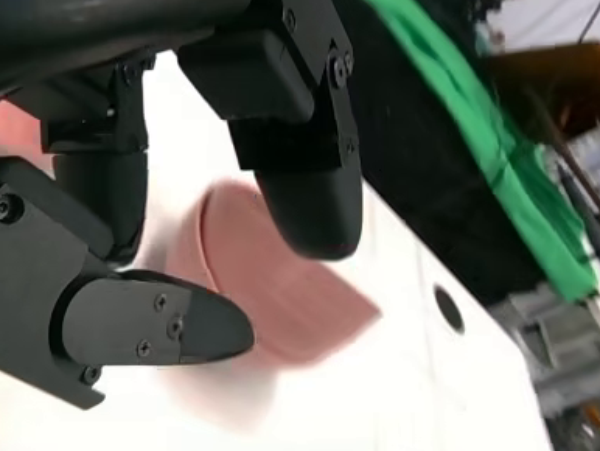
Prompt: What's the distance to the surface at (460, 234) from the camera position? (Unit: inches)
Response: 40.8

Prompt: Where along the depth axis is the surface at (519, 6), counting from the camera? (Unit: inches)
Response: 62.9

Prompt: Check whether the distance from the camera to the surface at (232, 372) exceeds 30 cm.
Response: yes

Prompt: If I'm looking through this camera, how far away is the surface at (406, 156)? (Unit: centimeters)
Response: 95.3

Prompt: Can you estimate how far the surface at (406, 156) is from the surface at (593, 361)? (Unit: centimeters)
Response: 76.0

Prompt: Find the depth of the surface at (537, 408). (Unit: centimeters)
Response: 78.8

